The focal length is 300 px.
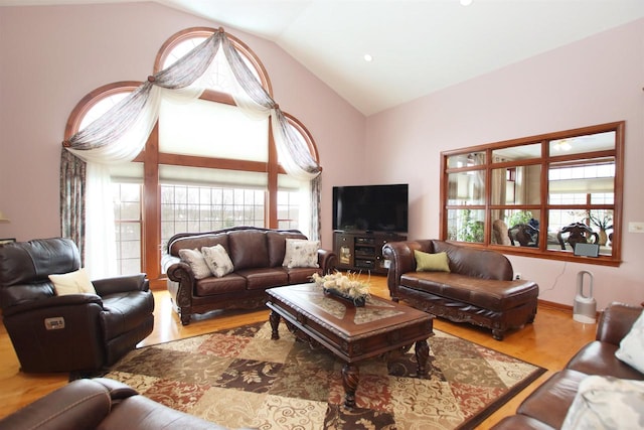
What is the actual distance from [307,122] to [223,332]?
4.39 m

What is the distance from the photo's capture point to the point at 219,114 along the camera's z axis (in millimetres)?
5301

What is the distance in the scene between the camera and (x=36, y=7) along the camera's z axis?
3.86 m

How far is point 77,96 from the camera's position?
13.6 feet

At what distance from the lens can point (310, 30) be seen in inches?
200

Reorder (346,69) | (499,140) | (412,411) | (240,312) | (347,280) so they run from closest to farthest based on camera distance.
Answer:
(412,411) < (347,280) < (240,312) < (499,140) < (346,69)

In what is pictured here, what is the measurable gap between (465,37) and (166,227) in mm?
5402

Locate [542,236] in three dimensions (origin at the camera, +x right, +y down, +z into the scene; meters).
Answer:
(3.15, 0.30, 4.27)

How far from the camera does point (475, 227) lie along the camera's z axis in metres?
5.12

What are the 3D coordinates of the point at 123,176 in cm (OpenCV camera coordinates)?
(-301, -58, 454)

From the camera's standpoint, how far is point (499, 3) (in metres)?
3.62

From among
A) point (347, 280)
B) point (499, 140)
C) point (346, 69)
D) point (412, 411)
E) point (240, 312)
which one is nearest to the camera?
point (412, 411)

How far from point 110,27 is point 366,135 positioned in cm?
499

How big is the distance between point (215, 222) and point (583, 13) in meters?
5.86

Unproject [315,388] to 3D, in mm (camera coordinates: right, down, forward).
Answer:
(-49, 1291, 2230)

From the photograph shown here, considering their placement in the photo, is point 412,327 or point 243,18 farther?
point 243,18

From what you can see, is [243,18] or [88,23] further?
[243,18]

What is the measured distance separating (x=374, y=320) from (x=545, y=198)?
3.56m

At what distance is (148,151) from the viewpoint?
183 inches

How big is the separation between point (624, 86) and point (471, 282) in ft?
9.60

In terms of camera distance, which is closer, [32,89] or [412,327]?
[412,327]

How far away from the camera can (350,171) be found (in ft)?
22.3

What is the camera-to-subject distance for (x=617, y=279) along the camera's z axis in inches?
141
